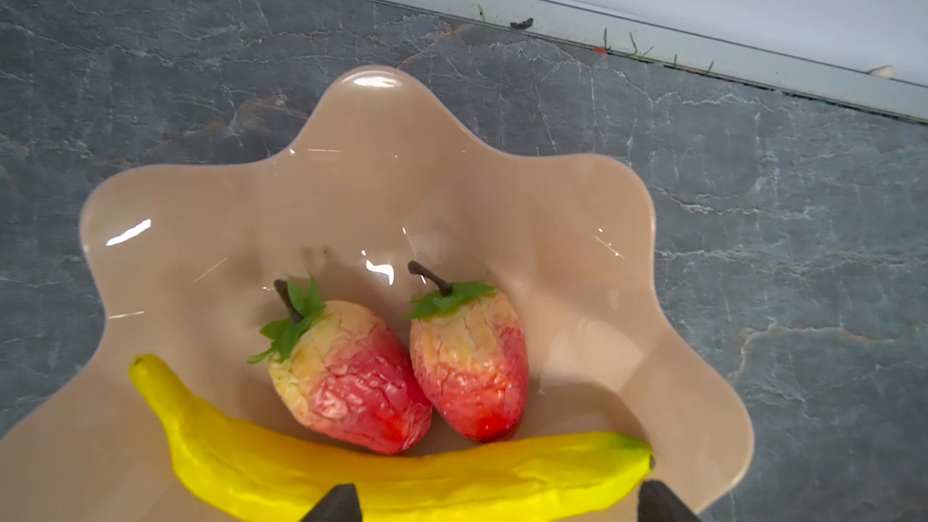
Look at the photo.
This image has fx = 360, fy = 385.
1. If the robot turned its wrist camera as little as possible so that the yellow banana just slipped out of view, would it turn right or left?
Right
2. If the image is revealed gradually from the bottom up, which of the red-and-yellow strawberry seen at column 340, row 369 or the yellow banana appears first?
The yellow banana
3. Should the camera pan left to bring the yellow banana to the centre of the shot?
Yes
